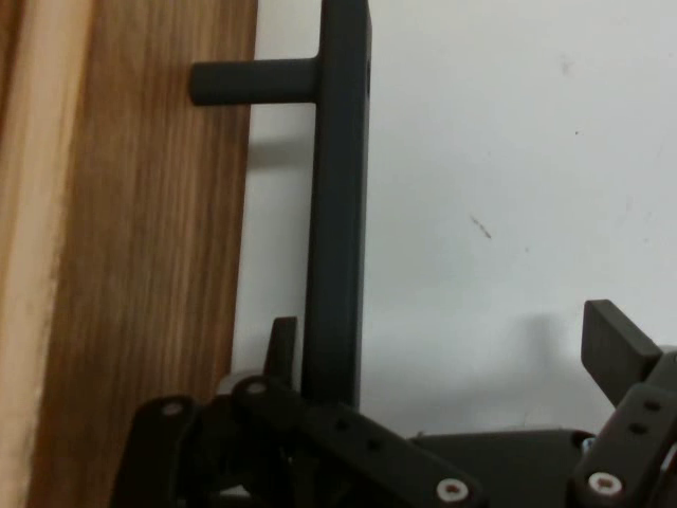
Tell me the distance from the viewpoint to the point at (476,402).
8 in

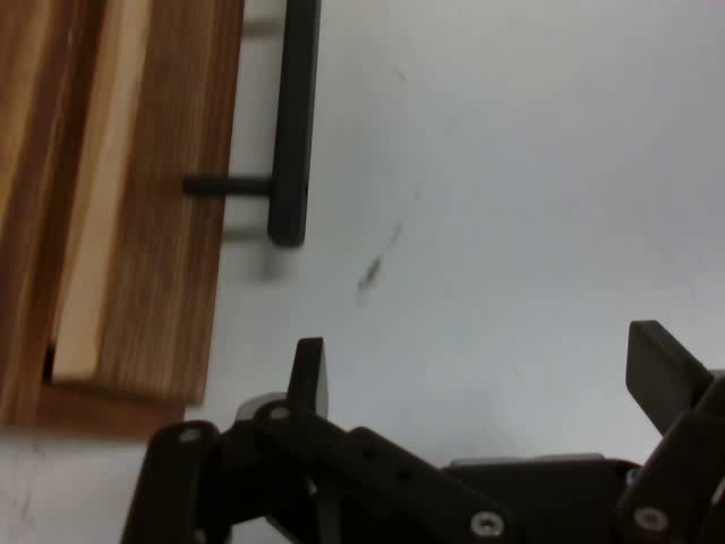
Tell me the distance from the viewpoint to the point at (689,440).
4 in

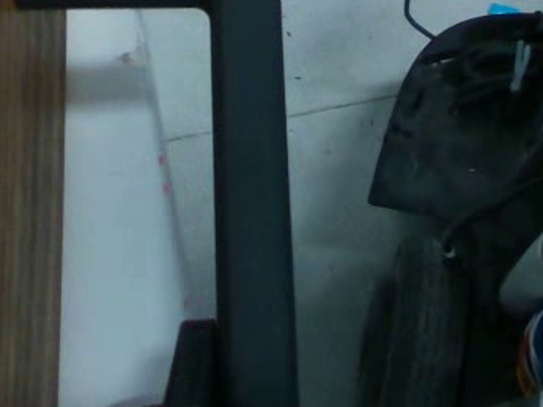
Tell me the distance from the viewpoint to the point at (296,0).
33 in

